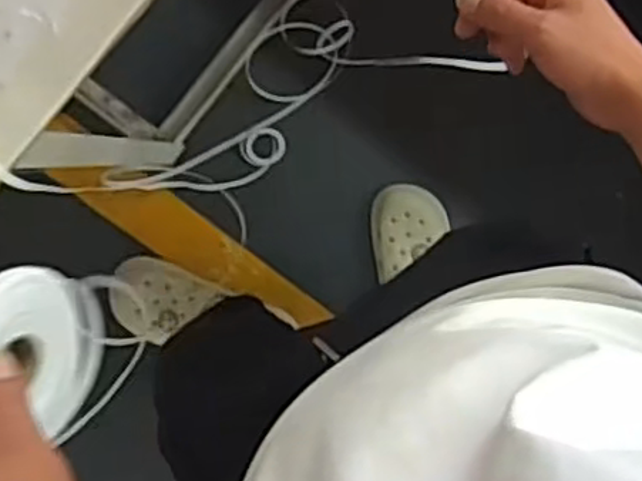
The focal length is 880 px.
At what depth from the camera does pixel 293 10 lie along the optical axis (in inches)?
49.27

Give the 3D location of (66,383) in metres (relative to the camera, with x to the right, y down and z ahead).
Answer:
(-0.155, 0.090, 0.599)

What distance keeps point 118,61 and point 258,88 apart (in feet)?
0.61

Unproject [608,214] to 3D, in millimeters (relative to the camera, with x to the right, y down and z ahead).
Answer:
(329, -30, 964)

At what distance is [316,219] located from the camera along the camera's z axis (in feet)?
4.88

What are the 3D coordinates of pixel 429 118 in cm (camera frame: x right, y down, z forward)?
(17.9, -19.7, 141.4)

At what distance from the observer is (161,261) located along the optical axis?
129.0 centimetres

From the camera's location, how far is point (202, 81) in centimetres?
126.4

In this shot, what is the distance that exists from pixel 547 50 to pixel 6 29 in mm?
386

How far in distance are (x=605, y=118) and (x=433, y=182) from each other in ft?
3.04

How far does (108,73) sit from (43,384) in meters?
0.78

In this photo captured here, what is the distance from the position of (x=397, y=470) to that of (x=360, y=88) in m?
1.12

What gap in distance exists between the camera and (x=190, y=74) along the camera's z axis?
51.29 inches

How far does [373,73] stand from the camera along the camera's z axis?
1.41 metres

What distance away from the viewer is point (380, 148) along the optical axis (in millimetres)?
1439

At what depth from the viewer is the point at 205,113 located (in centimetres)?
127.5

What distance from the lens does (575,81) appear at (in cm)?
49.3
